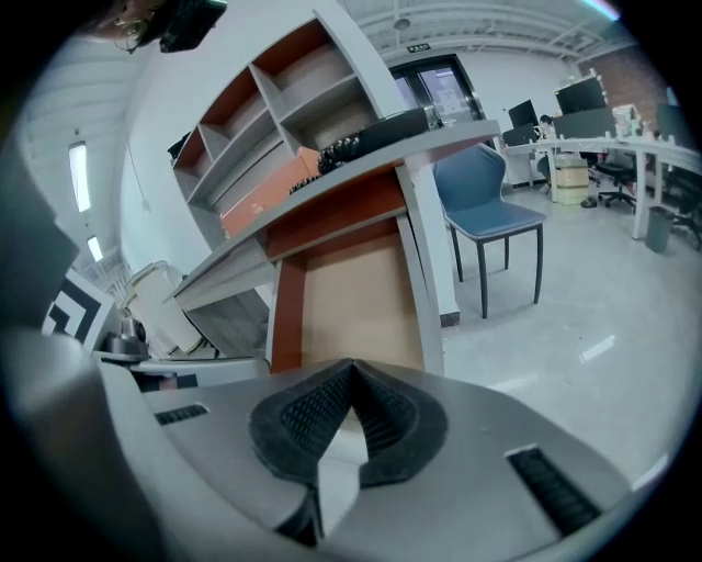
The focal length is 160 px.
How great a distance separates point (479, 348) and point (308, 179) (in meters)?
0.847

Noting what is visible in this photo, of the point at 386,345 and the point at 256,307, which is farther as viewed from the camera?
the point at 256,307

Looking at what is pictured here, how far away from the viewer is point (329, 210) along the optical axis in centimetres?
18.8

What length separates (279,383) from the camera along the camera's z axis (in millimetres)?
63

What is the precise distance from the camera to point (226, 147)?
395mm

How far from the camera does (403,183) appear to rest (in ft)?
0.482

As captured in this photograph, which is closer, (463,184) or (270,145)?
(270,145)

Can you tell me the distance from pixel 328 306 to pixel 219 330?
2.318 ft

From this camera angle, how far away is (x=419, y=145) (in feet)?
0.307

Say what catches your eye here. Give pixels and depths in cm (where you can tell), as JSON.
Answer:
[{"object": "pale glossy floor", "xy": [580, 318]}, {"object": "blue chair", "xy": [483, 202], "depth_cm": 74.7}]

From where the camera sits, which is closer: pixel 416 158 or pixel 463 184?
pixel 416 158

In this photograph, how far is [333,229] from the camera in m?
0.190

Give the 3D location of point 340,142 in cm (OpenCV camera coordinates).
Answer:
(-1.0, -11.3, 11.6)

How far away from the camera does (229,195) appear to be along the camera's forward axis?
2.050 feet

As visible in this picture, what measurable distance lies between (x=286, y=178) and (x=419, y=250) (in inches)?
8.88

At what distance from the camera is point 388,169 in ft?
0.480

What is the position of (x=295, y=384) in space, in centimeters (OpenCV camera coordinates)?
(-2.6, 4.9, 6.4)

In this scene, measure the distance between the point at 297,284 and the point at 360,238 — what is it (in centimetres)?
12.3
